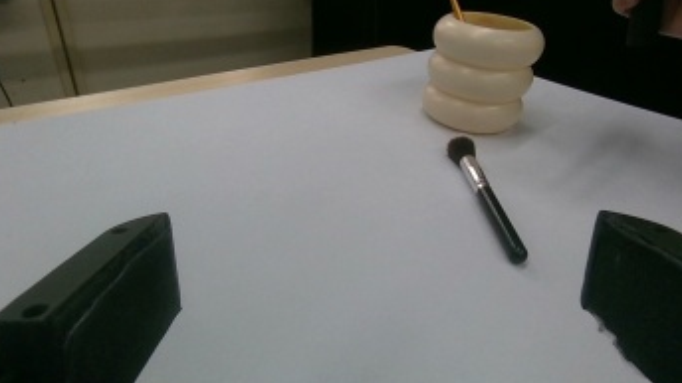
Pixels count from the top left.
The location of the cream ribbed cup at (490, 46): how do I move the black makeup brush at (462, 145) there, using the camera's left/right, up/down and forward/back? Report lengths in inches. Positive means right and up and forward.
[+1.1, +3.5, +0.3]
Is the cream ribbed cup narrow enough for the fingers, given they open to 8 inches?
yes
